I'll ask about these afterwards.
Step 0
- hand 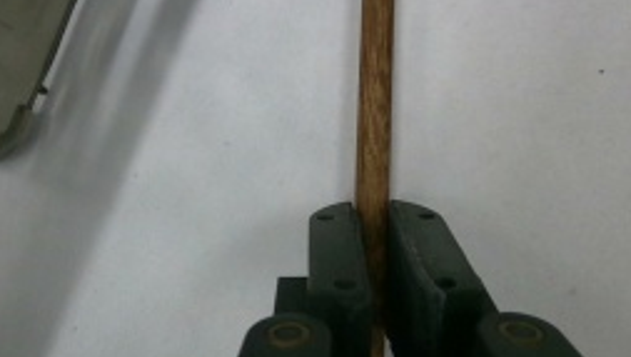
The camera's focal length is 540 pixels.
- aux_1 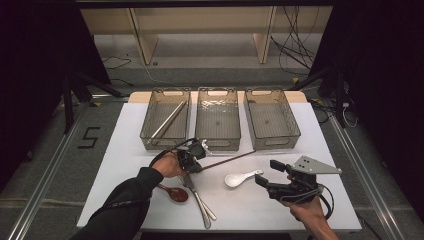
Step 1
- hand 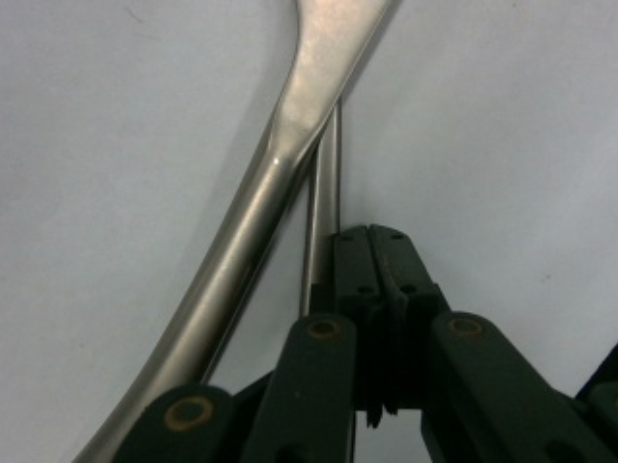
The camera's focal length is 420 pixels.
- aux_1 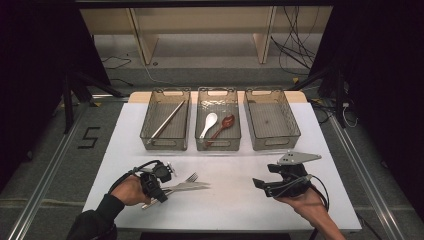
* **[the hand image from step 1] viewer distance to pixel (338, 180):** 10.1 centimetres.
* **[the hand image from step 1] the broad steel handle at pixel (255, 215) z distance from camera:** 10.0 centimetres.
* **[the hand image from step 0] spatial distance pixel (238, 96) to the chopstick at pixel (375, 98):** 2.8 centimetres.
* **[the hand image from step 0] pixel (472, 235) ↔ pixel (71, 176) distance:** 8.4 centimetres.
